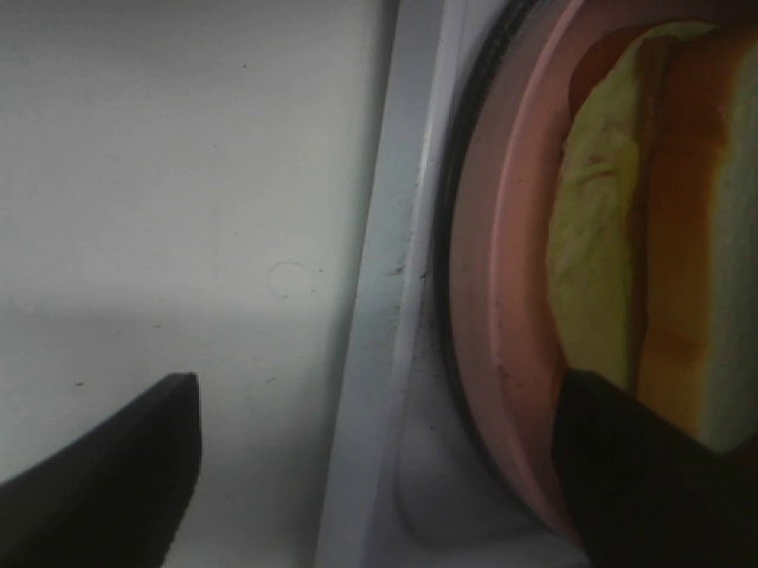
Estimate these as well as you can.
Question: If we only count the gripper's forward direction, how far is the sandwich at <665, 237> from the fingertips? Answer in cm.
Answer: Roughly 7.2 centimeters

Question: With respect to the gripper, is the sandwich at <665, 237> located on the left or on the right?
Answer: Right

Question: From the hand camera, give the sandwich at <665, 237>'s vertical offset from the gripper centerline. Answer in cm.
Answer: Up by 1.3 centimeters

